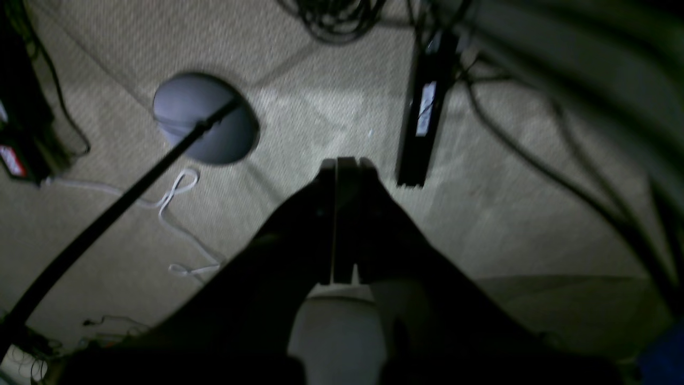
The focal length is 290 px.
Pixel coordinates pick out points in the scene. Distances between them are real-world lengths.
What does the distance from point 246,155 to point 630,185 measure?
3.236ft

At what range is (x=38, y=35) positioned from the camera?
2.014 feet

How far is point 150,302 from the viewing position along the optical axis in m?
1.285

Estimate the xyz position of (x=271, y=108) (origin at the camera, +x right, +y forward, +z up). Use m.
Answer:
(-0.175, 0.671, 0.202)

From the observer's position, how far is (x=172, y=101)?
65.8 centimetres

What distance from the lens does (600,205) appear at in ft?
2.574

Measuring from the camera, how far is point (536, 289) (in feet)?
3.442

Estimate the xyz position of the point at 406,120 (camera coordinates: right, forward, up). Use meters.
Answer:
(0.132, 0.654, 0.169)

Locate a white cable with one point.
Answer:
(168,198)

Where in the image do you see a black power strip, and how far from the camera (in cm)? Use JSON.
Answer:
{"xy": [425, 118], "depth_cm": 64.5}

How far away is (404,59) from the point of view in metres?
0.575

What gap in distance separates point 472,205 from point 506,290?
1.531 feet

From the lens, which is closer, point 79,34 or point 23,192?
point 79,34

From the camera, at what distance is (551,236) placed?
0.880 metres

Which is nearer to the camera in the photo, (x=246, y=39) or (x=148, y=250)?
(x=246, y=39)

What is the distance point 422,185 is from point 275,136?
0.399 metres

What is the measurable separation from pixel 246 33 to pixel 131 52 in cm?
26.7

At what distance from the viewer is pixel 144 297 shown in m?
1.263

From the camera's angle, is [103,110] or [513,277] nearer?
[103,110]
